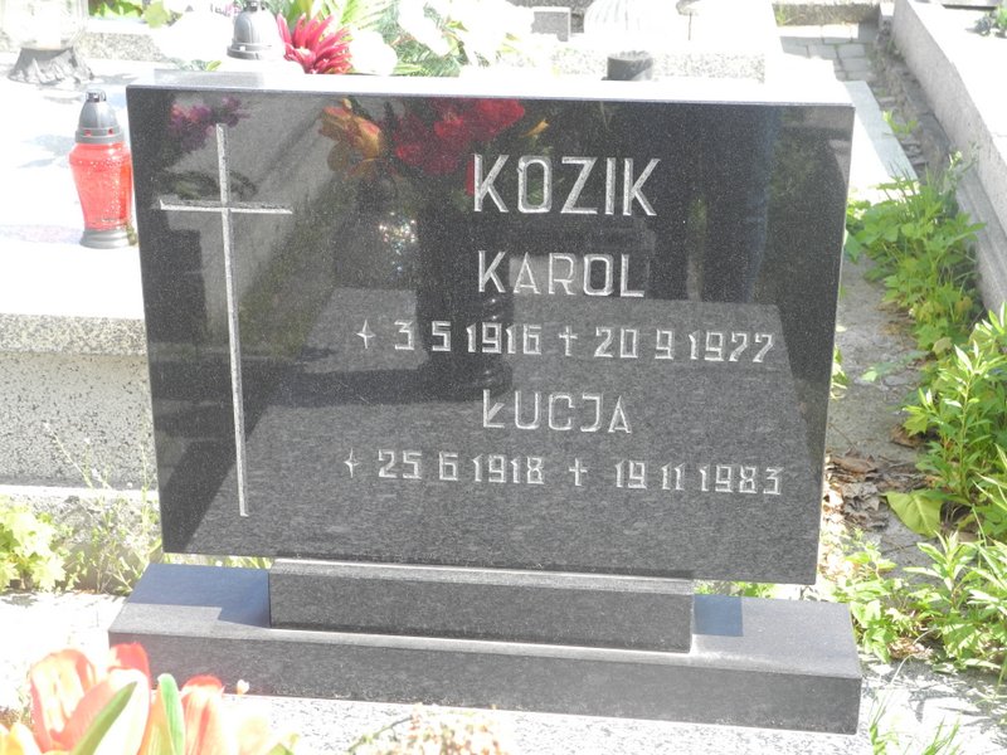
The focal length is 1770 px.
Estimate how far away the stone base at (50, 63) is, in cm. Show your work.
Opposite edges: (7, 74), (93, 73)
Physical span: about 17.3 cm
Span in pixels = sqrt((93 - 7)^2 + (74 - 73)^2) = 86 px
Distance from the camera = focal length * physical span / span in pixels = 1770 * 17.3 / 86 = 356.1 cm
